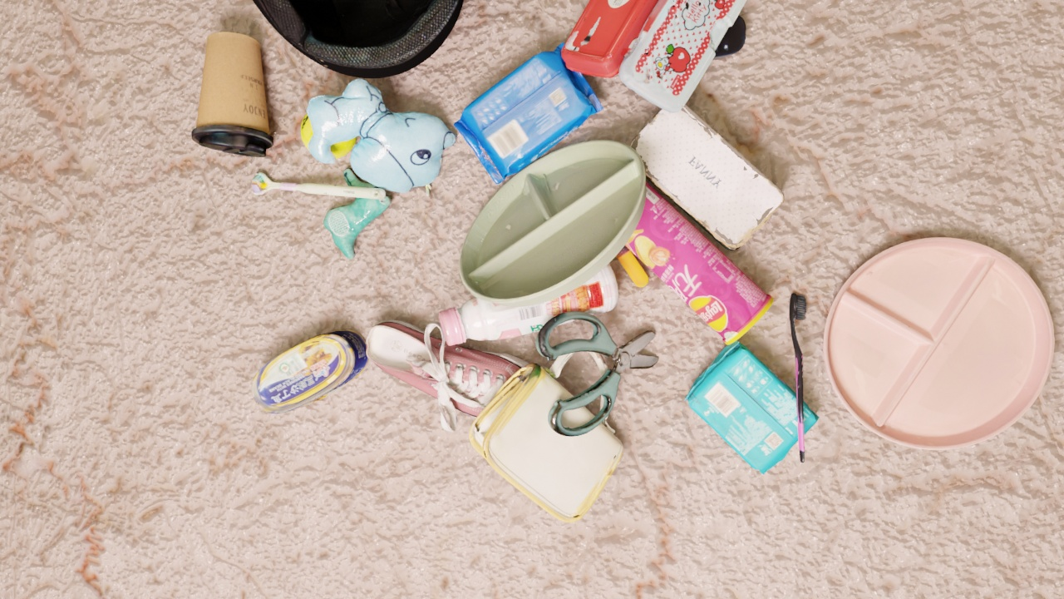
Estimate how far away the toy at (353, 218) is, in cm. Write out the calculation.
Edges: (383, 190), (340, 251)
Actual size across the view ≈ 9.2 cm
Apparent size = √((383 - 340)² + (251 - 190)²) = 75 px
Focal length ≈ 760 px
Depth = focal length · actual size / apparent size = 760 · 9.2 / 75 = 93.2 cm
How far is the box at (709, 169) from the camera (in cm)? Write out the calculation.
Edges: (647, 123), (760, 226)
Actual size across the view ≈ 16.8 cm
Apparent size = √((760 - 647)² + (226 - 123)²) = 153 px
Depth = focal length · actual size / apparent size = 760 · 16.8 / 153 = 83.5 cm
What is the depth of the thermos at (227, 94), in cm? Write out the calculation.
Edges: (232, 32), (232, 153)
Actual size across the view ≈ 14.7 cm
Apparent size = 153 - 32 = 121 px
Depth = focal length · actual size / apparent size = 760 · 14.7 / 121 = 92.3 cm
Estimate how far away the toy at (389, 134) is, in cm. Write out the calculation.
Edges: (307, 104), (440, 170)
Actual size across the view ≈ 17.2 cm
Apparent size = √((440 - 307)² + (170 - 104)²) = 148 px
Depth = focal length · actual size / apparent size = 760 · 17.2 / 148 = 88.3 cm
